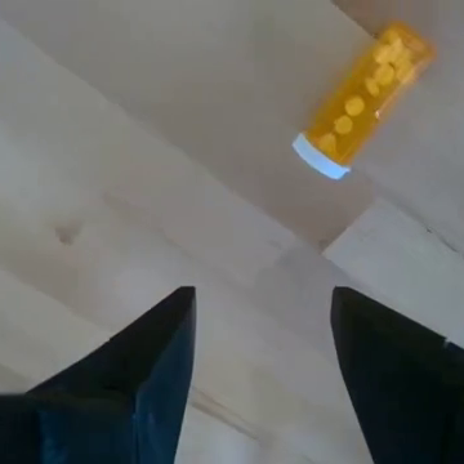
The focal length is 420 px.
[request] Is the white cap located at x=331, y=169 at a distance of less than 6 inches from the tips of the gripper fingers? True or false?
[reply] true
